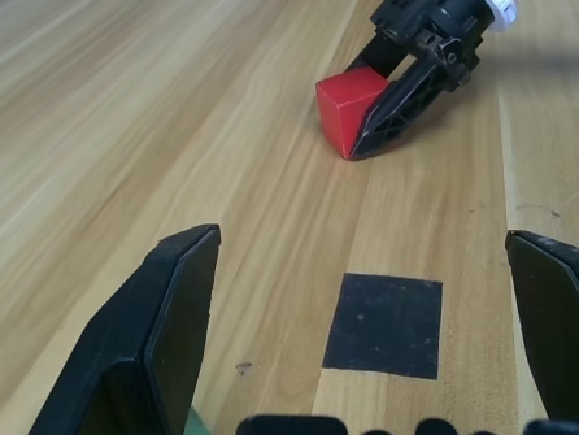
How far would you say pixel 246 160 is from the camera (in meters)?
0.368

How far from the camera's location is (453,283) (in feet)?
0.839

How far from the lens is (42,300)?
0.295 metres

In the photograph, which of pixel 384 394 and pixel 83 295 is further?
pixel 83 295

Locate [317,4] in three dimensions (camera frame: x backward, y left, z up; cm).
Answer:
(-58.2, -3.2, 24.1)

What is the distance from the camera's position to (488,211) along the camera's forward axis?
0.292 meters

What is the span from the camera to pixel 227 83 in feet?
1.522

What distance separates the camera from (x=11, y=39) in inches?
25.57

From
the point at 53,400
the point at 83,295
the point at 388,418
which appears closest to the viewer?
the point at 53,400

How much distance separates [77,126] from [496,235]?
350 mm

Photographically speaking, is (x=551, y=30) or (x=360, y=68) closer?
(x=360, y=68)

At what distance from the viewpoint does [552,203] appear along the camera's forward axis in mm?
288

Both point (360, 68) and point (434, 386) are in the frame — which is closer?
point (434, 386)

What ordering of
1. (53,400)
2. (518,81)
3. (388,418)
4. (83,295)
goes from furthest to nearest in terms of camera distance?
1. (518,81)
2. (83,295)
3. (388,418)
4. (53,400)

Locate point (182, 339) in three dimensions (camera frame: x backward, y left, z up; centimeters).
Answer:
(-9.4, 1.9, -2.2)

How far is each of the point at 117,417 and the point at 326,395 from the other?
157 millimetres

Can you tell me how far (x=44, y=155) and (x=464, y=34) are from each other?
1.061ft

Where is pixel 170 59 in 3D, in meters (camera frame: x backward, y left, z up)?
(-0.527, 0.118, 0.159)

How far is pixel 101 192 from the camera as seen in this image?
365 mm

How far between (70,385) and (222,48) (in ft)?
1.627

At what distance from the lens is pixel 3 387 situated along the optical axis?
0.835ft

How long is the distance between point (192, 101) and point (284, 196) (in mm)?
167

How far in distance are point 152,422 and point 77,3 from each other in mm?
776
